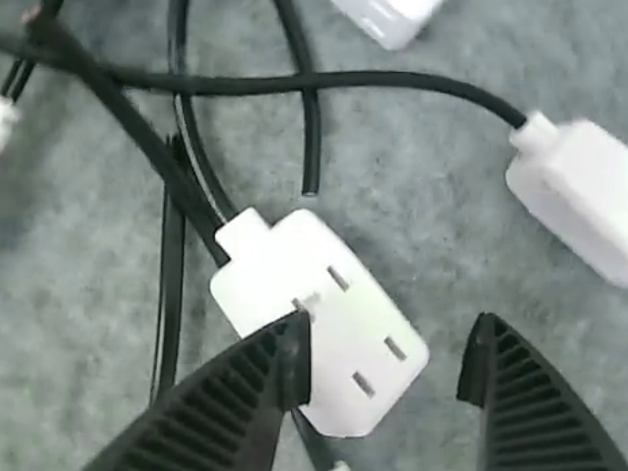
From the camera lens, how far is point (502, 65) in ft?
0.61

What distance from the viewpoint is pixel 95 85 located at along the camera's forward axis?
0.495 ft

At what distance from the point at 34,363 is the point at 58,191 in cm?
4.4

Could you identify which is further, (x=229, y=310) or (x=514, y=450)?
(x=229, y=310)

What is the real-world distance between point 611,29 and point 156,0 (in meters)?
0.14

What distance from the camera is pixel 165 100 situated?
16.5 centimetres

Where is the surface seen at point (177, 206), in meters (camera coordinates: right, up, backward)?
(-0.035, 0.008, -0.161)

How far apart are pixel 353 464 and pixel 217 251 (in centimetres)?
7.4

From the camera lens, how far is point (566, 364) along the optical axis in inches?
7.57

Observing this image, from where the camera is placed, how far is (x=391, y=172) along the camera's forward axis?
0.18 meters

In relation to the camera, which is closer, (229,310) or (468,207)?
(229,310)

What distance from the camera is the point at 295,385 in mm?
116

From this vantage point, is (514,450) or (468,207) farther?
(468,207)

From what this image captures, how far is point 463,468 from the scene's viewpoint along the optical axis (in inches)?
7.29

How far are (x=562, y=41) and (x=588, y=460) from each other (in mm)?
142

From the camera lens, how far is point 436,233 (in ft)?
0.59

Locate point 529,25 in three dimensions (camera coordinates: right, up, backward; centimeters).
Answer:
(6.6, 6.5, -18.7)

